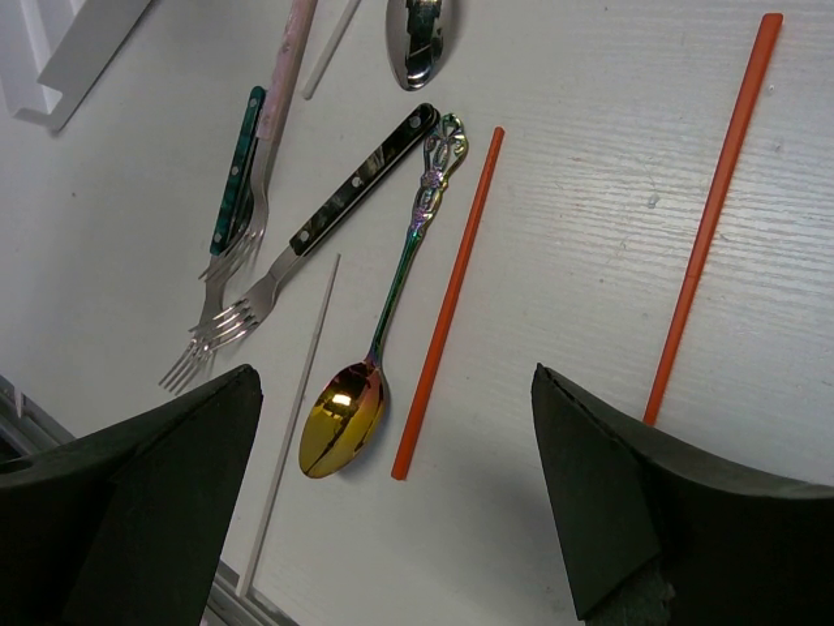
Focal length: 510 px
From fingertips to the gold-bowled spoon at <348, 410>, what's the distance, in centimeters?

12.4

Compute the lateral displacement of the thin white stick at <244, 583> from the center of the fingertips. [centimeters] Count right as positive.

-10.7

